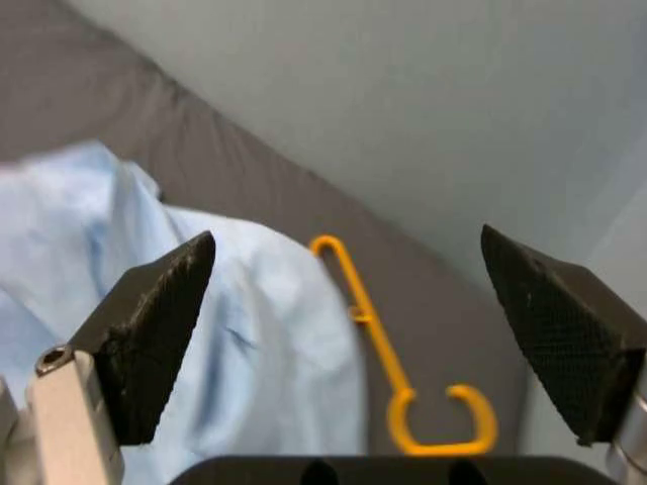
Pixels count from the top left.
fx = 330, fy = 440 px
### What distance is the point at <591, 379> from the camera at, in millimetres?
76 millimetres

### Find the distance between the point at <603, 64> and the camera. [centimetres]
36.3 centimetres

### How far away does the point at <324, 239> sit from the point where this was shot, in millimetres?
499 millimetres

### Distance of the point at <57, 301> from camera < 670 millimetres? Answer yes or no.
yes

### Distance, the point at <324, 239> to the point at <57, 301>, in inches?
13.0 inches

